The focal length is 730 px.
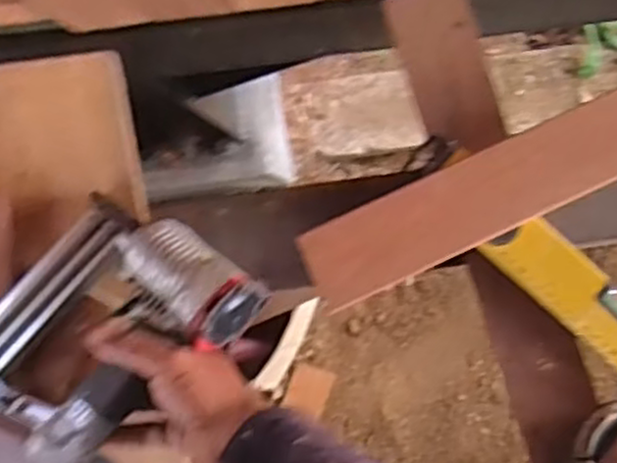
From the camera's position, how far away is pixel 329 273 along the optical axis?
1.840 feet

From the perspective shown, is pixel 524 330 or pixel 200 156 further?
pixel 200 156

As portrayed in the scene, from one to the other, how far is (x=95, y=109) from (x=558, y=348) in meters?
0.420

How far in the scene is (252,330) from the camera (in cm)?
132.4

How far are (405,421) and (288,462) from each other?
3.504 ft

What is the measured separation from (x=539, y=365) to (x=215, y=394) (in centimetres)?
25.2

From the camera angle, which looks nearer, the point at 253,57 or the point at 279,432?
the point at 279,432

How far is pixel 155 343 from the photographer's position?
0.557 metres

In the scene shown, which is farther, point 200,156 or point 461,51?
point 200,156

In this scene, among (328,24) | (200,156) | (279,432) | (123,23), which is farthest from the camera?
(200,156)

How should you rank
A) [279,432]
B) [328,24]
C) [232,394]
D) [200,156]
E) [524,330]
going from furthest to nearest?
[200,156], [328,24], [524,330], [232,394], [279,432]

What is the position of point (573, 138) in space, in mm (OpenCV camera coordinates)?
(208, -74, 552)

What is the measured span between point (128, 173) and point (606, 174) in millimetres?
390

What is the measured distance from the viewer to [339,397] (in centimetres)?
148.0

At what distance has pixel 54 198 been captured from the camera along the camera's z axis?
0.653 metres

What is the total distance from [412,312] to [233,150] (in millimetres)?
477

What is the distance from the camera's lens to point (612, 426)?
534mm

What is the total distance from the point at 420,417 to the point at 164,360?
1012 mm

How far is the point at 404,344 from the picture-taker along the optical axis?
57.93 inches

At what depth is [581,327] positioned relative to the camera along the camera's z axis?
54.9cm

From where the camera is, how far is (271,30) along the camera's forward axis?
81.5cm

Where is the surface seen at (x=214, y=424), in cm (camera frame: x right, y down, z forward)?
(-6.1, 13.1, 51.8)

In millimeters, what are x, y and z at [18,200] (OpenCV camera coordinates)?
(-224, -23, 655)
